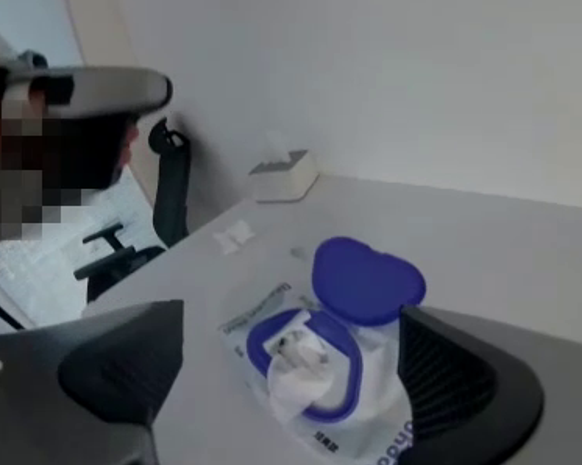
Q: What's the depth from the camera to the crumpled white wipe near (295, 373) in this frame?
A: 172 mm.
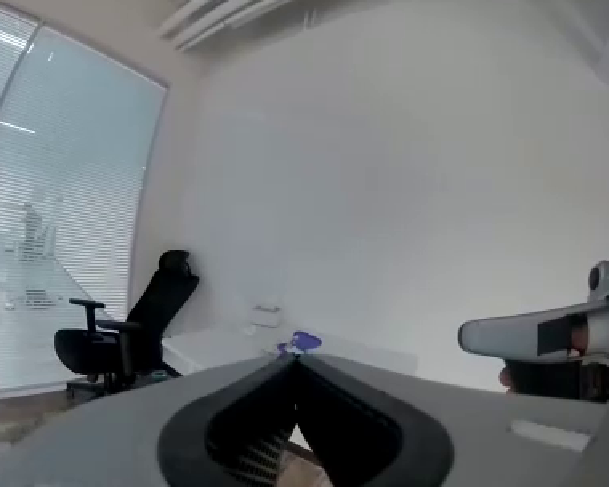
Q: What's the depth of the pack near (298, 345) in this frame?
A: 770 mm.
